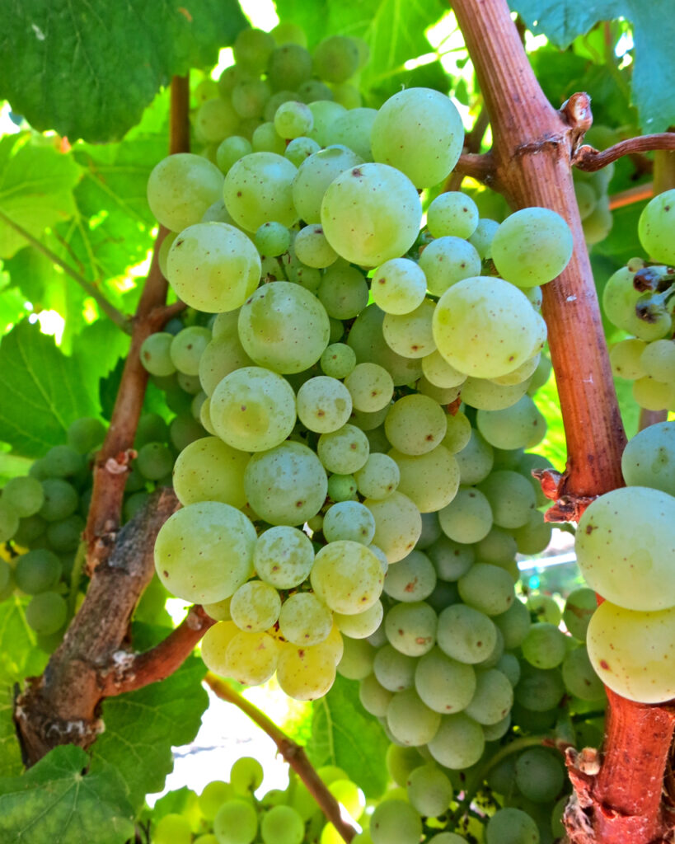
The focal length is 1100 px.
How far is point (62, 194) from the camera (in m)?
0.345
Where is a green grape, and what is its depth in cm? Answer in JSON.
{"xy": [485, 326], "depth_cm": 14.8}
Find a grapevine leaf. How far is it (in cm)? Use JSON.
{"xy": [150, 729], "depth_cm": 25.0}
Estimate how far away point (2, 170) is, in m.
0.335
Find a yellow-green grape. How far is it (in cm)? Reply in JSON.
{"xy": [205, 551], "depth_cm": 15.4}
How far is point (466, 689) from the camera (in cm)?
22.3
